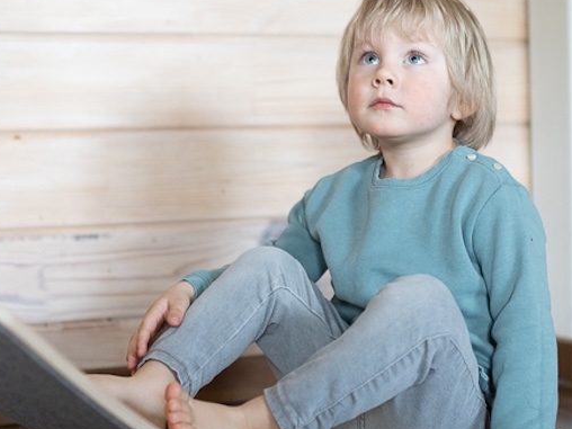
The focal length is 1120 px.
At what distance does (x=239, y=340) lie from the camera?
1102 millimetres

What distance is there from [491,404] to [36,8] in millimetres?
842

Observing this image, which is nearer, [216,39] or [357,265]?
[357,265]

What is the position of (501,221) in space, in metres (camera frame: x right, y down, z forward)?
(0.21, 0.01, 1.10)

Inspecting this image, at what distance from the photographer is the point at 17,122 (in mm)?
1536

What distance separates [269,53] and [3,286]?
0.51m

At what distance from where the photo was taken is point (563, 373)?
1.74m

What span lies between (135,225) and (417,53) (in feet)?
1.92

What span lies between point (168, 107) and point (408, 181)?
1.75 ft

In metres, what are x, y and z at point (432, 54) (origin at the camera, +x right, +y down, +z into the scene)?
(0.15, -0.17, 1.17)

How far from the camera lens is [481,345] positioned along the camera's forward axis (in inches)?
44.2

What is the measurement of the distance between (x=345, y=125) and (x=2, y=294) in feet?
1.86

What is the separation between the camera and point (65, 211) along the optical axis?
1.57 metres

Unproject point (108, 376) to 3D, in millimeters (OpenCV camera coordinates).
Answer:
(-166, 152, 1044)

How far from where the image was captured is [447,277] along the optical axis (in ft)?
3.69

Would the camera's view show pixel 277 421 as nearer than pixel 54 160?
Yes

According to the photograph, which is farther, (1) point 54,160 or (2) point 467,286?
(1) point 54,160

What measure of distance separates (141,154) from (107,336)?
0.26 m

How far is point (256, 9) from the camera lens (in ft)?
5.42

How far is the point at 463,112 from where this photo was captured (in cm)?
121

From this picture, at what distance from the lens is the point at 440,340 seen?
3.31 feet
